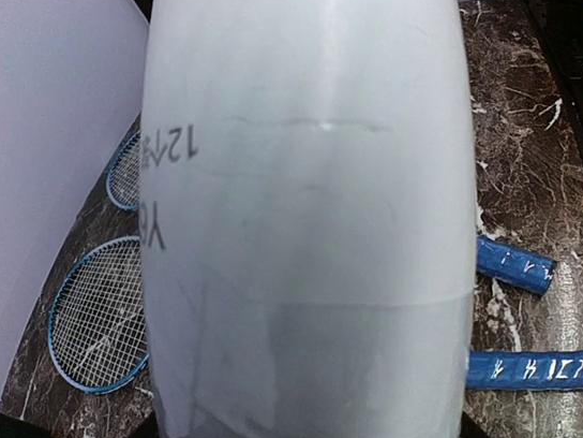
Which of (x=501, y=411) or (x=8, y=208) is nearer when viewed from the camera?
(x=501, y=411)

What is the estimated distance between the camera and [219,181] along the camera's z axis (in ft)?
0.155

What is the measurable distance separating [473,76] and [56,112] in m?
0.659

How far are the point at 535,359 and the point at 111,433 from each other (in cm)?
24.1

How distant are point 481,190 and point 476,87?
0.489 ft

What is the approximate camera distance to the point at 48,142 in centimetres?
53.6

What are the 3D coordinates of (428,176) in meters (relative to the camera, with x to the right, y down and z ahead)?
(0.018, -0.006, 0.047)

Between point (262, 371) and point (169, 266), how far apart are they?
0.065 ft

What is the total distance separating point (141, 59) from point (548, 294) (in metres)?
0.829

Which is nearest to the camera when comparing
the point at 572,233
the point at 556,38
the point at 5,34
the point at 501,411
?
the point at 501,411

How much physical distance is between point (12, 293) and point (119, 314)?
264mm

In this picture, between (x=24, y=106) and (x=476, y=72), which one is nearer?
(x=476, y=72)

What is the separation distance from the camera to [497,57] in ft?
1.252

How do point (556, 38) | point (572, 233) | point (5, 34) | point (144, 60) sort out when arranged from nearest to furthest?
point (572, 233)
point (556, 38)
point (5, 34)
point (144, 60)

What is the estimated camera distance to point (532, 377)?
188 mm

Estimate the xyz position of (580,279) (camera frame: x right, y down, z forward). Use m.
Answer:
(0.221, 0.048, 0.219)

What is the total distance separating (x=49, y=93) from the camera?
530 millimetres

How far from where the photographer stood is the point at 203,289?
0.161 feet

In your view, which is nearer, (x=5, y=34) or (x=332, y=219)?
(x=332, y=219)

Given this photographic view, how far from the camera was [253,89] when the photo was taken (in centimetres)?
4.5

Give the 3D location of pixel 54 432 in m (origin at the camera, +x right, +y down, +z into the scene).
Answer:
(-0.287, 0.258, 0.328)

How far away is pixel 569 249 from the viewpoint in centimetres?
23.5

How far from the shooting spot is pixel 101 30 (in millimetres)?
614
